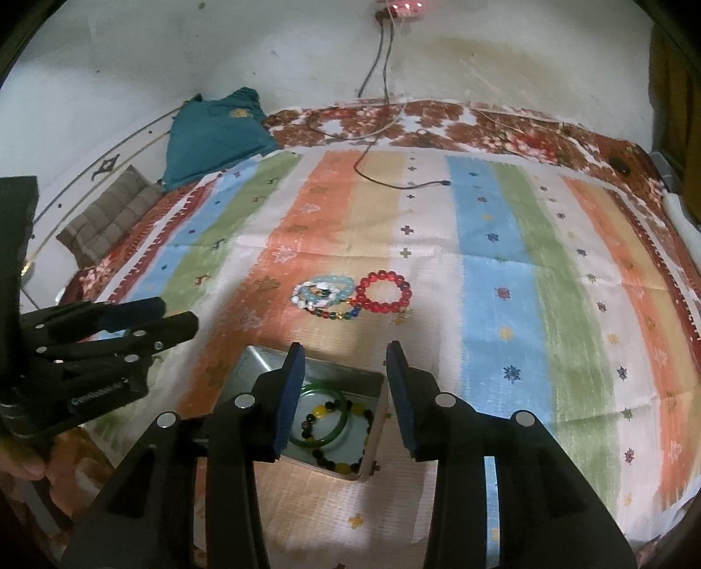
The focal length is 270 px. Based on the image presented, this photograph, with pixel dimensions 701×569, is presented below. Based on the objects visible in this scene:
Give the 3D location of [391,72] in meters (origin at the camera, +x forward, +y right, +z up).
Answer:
(0.736, 0.149, 0.772)

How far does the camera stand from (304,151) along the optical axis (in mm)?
691

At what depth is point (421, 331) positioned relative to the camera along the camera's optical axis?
30.0 centimetres

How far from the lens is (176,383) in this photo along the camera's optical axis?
275mm

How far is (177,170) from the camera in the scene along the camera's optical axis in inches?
27.54

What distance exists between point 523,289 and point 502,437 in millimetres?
315

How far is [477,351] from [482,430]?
233mm

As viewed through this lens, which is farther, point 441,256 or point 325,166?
point 325,166

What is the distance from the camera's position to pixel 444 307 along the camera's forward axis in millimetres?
316

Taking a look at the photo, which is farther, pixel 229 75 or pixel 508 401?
pixel 229 75

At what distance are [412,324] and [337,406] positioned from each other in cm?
12.8

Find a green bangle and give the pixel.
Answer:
(325, 416)

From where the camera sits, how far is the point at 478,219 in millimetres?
418

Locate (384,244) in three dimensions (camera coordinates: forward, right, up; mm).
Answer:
(401, 53, 63)

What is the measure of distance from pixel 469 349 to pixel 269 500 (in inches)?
10.25

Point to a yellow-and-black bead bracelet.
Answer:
(350, 438)

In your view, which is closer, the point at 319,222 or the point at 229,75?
the point at 319,222

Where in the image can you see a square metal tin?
(256, 368)

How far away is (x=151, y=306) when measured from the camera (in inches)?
6.19

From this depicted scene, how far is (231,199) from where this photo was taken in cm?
58.1
